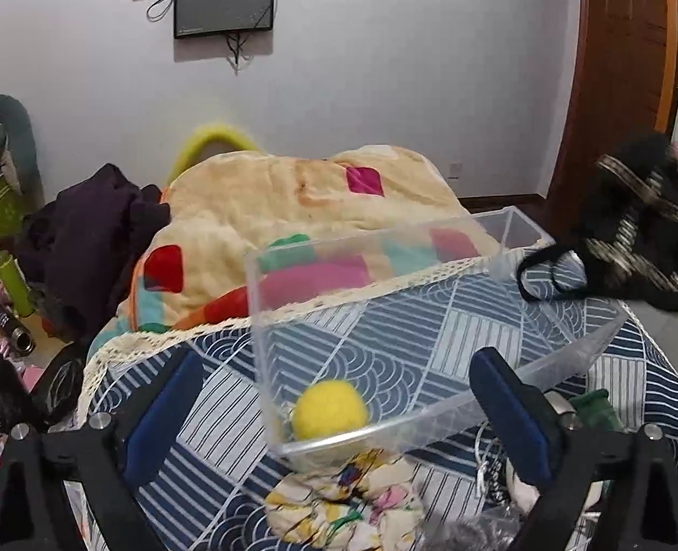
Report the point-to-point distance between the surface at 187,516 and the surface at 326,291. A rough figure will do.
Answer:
213 millimeters
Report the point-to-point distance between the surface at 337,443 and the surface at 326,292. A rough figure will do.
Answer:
162 millimeters
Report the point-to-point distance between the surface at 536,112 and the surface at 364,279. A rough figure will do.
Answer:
2108 millimeters
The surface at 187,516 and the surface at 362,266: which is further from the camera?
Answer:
the surface at 362,266
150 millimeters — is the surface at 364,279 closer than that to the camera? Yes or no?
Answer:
no
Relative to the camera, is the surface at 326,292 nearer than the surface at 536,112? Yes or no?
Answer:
yes
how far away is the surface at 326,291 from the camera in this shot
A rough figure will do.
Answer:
288 millimeters
